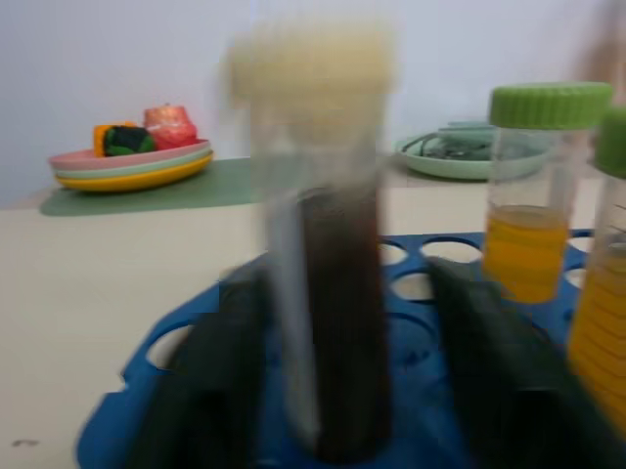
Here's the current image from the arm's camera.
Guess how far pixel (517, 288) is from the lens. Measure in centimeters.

Approximately 14.3 centimeters

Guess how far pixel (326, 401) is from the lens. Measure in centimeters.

Approximately 9.5 centimeters

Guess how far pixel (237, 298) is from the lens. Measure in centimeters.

Approximately 8.8 centimeters

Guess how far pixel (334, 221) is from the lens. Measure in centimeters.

Approximately 8.4 centimeters

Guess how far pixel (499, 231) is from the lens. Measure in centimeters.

Approximately 14.0 centimeters

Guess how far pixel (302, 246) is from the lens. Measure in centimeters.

Approximately 8.6 centimeters

